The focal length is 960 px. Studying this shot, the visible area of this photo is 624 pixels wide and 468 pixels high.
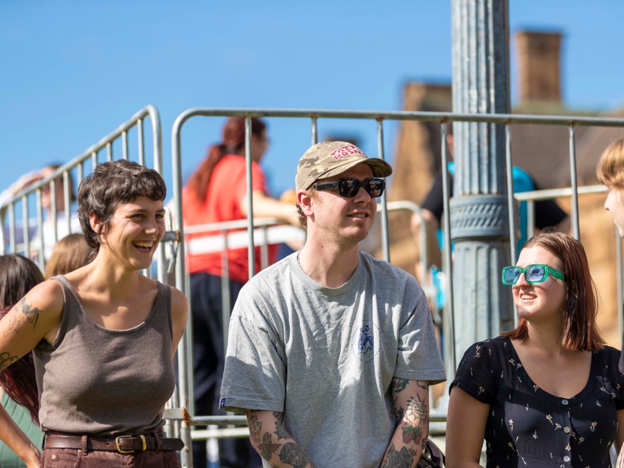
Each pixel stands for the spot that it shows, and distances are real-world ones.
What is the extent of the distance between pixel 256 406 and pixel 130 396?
0.45m

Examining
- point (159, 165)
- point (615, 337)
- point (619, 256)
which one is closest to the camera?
point (159, 165)

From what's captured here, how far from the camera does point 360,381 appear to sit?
3.48 metres

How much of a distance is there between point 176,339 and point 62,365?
19.7 inches

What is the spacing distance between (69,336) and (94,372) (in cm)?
16

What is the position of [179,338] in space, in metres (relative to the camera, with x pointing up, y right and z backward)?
(-0.41, -0.51, -3.71)

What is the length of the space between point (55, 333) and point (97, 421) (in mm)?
339

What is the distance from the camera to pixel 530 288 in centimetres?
373

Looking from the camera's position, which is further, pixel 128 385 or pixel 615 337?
pixel 615 337

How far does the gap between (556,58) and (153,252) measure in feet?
159

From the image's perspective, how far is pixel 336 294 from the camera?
3577mm

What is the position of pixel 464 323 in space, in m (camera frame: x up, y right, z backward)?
(-0.45, 0.76, -4.74)

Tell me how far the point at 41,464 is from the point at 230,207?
2.95 m

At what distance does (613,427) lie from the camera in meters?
3.59

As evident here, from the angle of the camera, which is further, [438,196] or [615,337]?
[615,337]

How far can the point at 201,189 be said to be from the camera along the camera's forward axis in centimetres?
609

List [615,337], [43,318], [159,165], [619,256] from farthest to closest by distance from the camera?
[615,337], [619,256], [159,165], [43,318]

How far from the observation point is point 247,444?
5.89 m

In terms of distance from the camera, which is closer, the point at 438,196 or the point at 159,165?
the point at 159,165

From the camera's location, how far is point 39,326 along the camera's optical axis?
3.26 m

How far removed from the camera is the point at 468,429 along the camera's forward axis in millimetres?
3630

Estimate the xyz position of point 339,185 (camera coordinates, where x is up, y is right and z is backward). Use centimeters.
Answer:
(18, 10, -354)

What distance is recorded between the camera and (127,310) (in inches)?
135
